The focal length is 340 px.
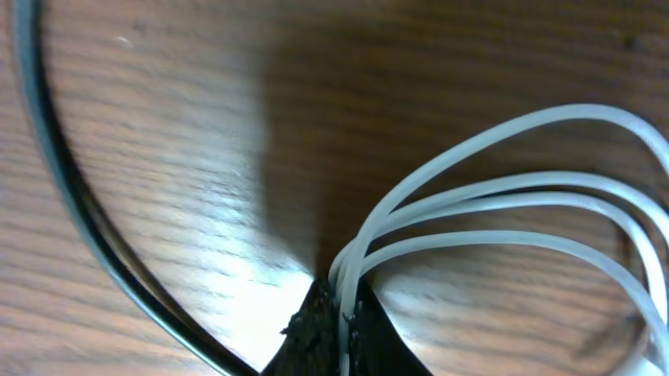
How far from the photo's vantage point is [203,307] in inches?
4.12

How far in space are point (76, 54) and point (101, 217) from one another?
0.043 metres

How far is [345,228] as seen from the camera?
0.089 metres

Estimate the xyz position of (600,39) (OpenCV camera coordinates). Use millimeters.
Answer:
(54, -30, 67)

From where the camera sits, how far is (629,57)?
0.224 ft

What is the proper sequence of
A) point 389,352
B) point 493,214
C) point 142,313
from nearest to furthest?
point 389,352, point 493,214, point 142,313

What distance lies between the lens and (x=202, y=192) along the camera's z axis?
0.291 feet

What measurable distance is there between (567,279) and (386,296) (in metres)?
0.048

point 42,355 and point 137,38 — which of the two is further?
point 42,355

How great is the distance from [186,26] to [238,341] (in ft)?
0.302

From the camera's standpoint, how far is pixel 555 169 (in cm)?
7.9

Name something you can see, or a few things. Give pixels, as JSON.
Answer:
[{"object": "white cable", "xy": [502, 188]}]

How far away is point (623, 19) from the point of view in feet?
0.216

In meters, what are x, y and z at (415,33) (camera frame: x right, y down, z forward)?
(0.017, -0.032, 0.070)

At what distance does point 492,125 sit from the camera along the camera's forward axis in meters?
0.076

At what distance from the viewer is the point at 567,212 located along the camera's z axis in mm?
82

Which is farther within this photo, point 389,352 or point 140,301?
point 140,301

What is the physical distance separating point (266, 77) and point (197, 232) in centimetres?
4.7
